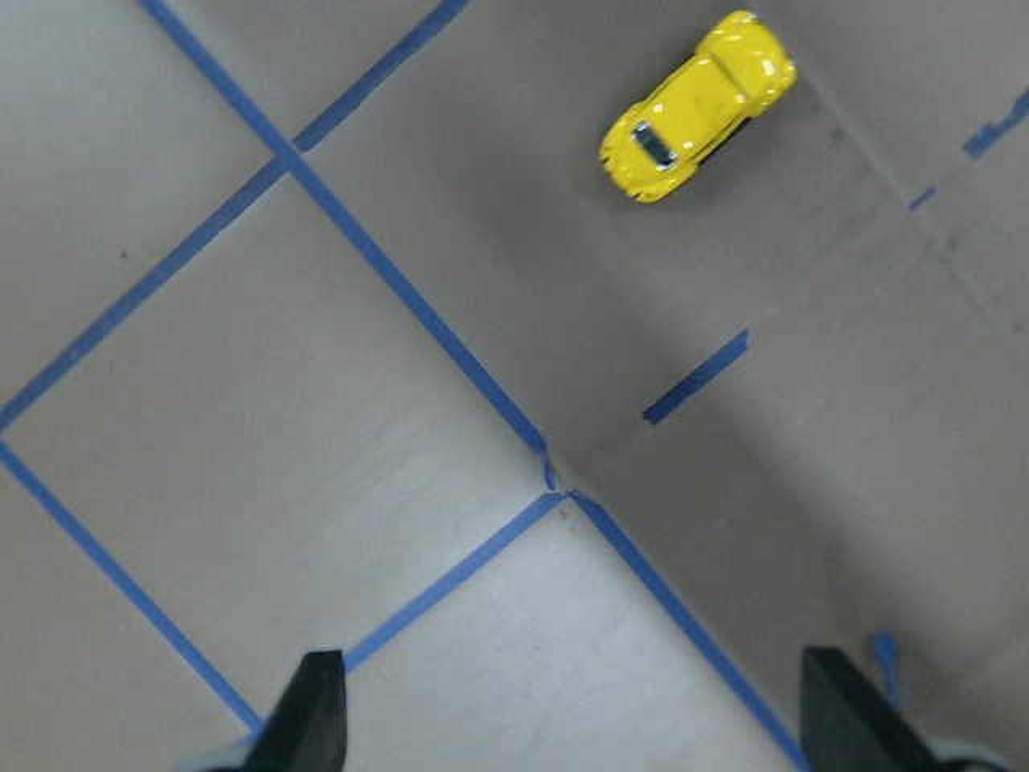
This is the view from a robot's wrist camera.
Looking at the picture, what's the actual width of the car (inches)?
1.7
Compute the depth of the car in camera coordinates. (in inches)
14.9
